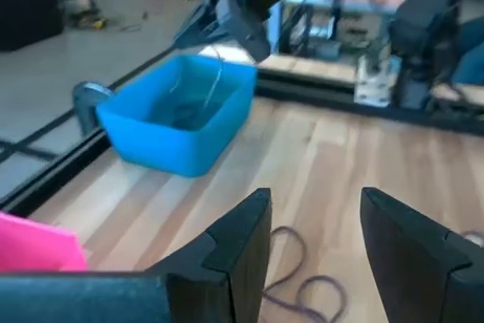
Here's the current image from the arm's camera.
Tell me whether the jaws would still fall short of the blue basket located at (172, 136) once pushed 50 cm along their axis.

no

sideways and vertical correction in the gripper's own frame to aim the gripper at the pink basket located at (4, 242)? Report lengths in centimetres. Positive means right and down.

[-21.9, 9.5]

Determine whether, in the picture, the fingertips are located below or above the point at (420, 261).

above

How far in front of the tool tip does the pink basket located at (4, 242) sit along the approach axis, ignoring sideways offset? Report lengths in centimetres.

10.9

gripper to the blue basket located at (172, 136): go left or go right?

left

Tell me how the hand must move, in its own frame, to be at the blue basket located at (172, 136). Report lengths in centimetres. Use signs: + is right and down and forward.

[-12.8, 5.3, 22.5]

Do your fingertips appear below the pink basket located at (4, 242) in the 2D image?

no

